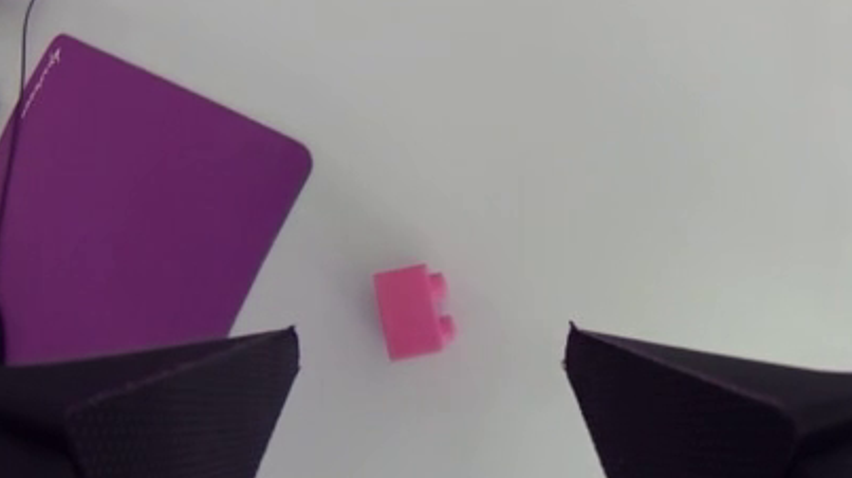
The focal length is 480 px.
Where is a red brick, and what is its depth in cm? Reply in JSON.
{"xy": [411, 311], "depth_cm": 16.5}
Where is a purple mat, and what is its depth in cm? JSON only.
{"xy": [121, 208], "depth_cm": 21.8}
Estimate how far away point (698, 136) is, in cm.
20.0
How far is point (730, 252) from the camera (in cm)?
18.7
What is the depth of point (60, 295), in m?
0.212
